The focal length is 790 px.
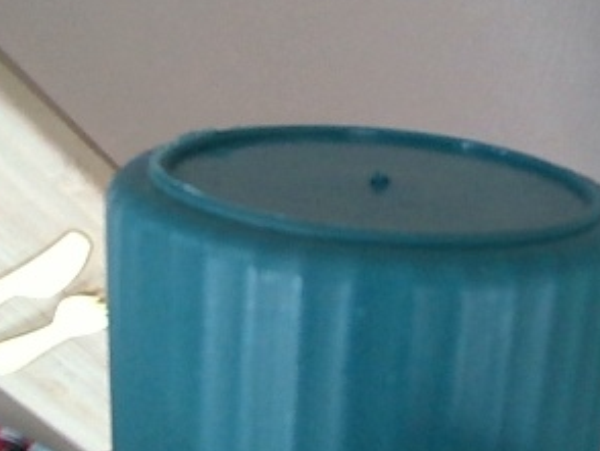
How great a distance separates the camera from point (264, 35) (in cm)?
30.1

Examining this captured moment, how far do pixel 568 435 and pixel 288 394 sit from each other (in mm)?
40

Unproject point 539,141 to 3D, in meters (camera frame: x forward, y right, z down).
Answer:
(0.289, 0.090, -0.031)

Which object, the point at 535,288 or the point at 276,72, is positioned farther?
the point at 276,72

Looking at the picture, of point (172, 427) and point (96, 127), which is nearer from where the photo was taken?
point (172, 427)

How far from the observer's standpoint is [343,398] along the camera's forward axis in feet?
0.303

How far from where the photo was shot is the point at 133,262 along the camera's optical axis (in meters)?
0.103

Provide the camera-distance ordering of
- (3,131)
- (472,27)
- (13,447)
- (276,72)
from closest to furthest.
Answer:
(472,27), (276,72), (3,131), (13,447)

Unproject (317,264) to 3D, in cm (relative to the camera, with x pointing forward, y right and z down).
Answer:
(8.9, 0.2, 0.4)

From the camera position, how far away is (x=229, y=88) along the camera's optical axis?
0.325 m

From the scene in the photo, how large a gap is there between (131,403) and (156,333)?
1.4 centimetres

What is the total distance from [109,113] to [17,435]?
42.2cm

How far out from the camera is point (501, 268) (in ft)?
0.299

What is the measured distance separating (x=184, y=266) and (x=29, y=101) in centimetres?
29.4

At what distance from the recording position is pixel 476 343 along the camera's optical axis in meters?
0.091

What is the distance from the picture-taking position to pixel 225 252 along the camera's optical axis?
0.093 m

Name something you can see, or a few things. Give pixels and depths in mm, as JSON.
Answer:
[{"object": "ribbed cup", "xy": [374, 409], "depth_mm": 93}]

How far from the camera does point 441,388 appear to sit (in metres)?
0.092
